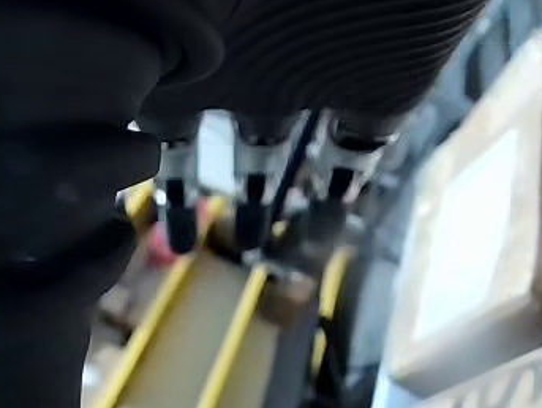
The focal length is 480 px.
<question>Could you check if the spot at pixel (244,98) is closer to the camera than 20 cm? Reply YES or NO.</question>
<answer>YES</answer>
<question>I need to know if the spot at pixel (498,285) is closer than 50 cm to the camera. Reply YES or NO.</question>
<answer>YES</answer>
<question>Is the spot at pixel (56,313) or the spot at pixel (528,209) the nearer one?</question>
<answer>the spot at pixel (56,313)</answer>
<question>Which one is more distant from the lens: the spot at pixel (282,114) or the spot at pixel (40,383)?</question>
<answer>the spot at pixel (282,114)</answer>
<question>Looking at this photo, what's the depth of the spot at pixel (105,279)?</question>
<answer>~6.2 cm</answer>
